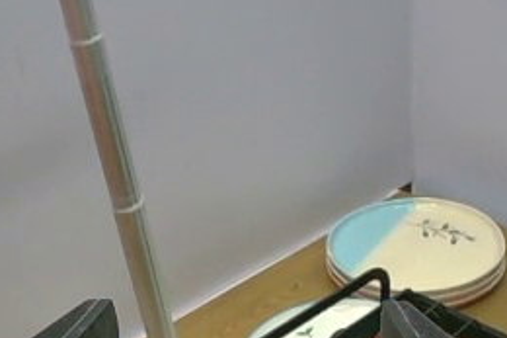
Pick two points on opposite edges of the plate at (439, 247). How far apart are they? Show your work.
Real span ≈ 20.7 cm
Opposite edges: (333, 231), (504, 258)
Span in pixels = √((504 − 333)² + (258 − 231)²) = 173 px
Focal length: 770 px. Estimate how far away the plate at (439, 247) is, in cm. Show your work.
Distance = focal length × real span / span in pixels = 770 × 20.7 / 173 = 92.1 cm
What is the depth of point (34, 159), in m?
0.71
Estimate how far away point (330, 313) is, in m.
0.82
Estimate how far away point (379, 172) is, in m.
1.07
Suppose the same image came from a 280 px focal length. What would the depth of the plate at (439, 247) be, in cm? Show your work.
Distance = focal length × real span / span in pixels = 280 × 20.7 / 173 = 33.5 cm
